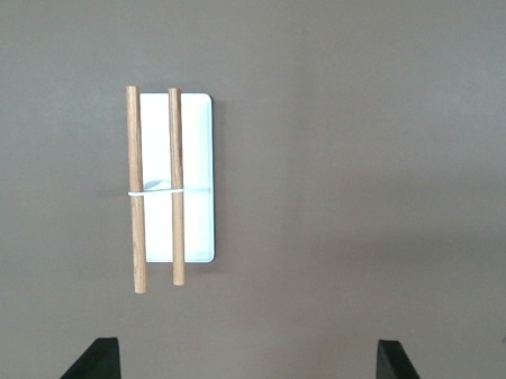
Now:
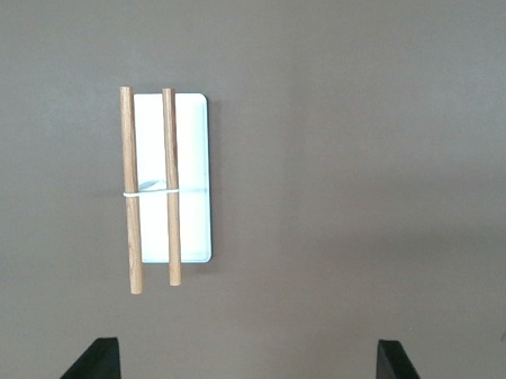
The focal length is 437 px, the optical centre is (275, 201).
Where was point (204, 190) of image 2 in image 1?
[208, 190]
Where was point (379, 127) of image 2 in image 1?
[383, 129]
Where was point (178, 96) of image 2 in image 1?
[183, 96]
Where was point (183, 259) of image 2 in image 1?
[187, 258]
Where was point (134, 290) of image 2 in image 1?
[137, 290]
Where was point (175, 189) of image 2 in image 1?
[180, 189]
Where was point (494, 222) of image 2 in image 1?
[496, 224]
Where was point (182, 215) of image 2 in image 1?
[186, 215]
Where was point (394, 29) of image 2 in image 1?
[399, 32]
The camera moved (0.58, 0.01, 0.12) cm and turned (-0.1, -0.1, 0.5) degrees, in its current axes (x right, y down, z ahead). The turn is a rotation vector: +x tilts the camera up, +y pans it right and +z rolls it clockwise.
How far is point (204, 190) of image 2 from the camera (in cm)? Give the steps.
Same point in image 1: (208, 190)
Lens distortion: small
Corrected for the turn = (208, 190) rotated by (0.1, 0.1, -0.5) degrees = (209, 190)
Parallax in x = 209 - 204 = 5 px, too small to triangulate
Depth by eye ≈ 62.6 cm
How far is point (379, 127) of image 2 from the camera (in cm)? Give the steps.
Same point in image 1: (383, 129)
Lens distortion: small
Corrected for the turn = (383, 129) rotated by (0.1, 0.1, -0.5) degrees = (383, 127)
Parallax in x = 383 - 379 = 4 px, too small to triangulate
Depth by eye ≈ 62.2 cm
